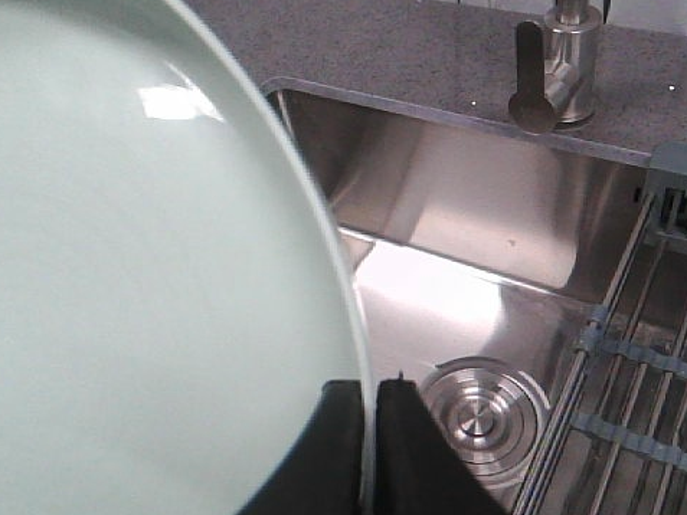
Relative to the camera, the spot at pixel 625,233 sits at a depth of 617 mm.
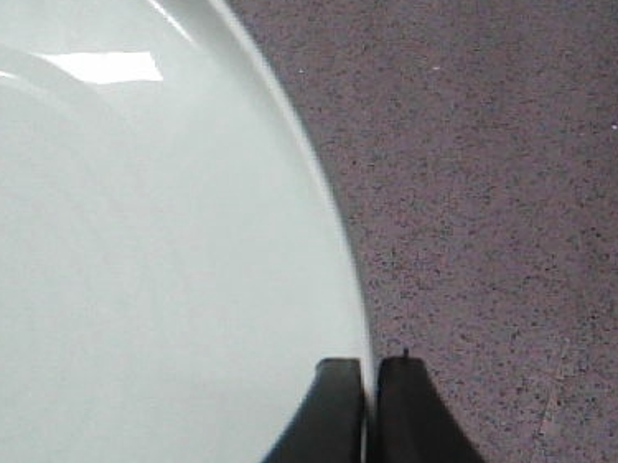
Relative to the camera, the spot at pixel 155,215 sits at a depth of 149 mm.
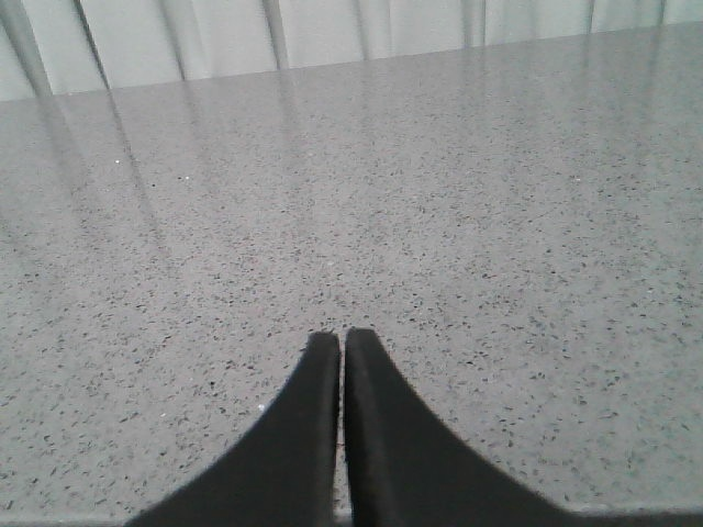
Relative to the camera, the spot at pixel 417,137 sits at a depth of 457 mm.
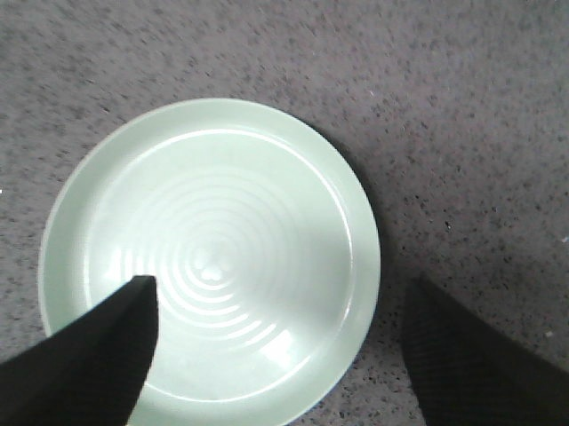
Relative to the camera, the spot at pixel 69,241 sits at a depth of 259 mm.
